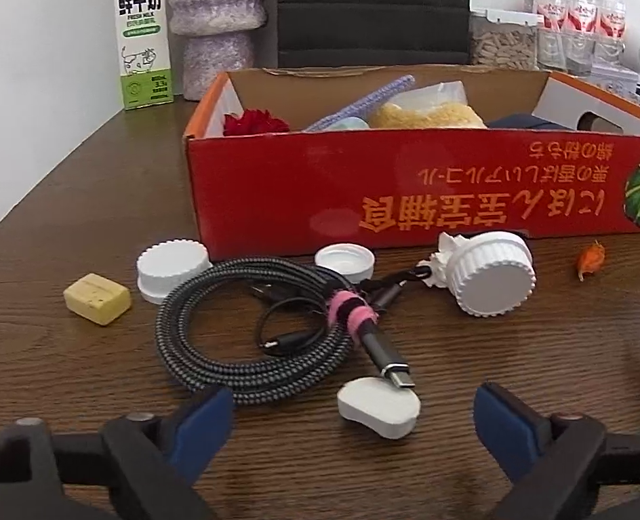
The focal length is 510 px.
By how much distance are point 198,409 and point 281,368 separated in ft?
0.23

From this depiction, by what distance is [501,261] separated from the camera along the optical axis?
0.678ft

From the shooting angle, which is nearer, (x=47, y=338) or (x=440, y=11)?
(x=47, y=338)

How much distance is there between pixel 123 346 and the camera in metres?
0.22

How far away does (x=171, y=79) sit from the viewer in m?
0.66

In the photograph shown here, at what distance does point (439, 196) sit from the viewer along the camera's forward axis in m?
0.27

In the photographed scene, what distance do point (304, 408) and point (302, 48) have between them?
549 mm

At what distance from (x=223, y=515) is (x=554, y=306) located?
18.4 cm

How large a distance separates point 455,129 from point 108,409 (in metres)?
0.21

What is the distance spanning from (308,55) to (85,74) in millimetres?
382

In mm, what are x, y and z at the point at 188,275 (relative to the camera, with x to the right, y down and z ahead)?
(-65, 8, 245)

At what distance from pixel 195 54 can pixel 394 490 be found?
623mm

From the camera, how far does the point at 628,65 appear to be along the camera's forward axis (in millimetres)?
700

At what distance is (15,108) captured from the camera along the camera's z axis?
2.416ft

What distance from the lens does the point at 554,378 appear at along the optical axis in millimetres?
192

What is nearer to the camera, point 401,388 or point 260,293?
point 401,388

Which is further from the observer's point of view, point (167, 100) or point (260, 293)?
point (167, 100)

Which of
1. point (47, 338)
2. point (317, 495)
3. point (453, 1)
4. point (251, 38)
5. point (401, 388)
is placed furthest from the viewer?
point (251, 38)

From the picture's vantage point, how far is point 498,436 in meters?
0.12

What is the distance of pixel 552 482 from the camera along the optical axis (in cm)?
7.0

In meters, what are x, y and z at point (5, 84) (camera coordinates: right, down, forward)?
(-0.547, -0.301, 0.713)

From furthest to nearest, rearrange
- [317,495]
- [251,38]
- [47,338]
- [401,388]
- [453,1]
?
[251,38] > [453,1] > [47,338] > [401,388] > [317,495]

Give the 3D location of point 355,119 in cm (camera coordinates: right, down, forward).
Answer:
(2.0, -8.0, 28.1)
